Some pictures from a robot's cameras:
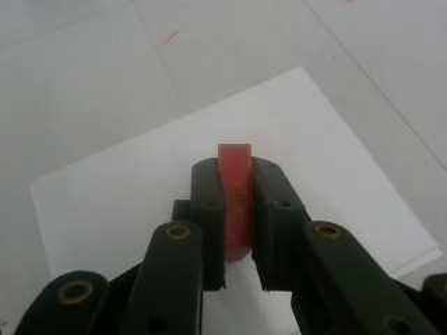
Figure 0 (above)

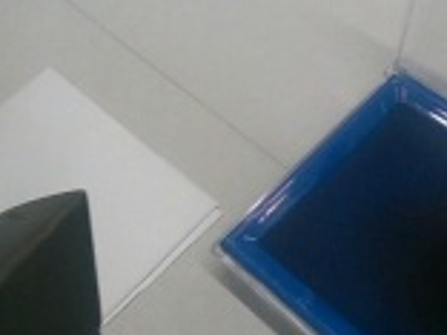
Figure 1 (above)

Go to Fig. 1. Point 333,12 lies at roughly 24.5 cm from the camera.
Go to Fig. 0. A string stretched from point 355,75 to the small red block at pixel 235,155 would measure 9.5 cm.
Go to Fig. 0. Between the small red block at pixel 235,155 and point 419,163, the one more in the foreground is the small red block at pixel 235,155.
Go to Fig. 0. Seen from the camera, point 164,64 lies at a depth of 16.5 cm.
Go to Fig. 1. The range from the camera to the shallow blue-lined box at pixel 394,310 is 16.1 cm.
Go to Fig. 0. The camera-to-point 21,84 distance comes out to 16.2 cm.
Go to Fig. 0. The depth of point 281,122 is 15.0 cm.
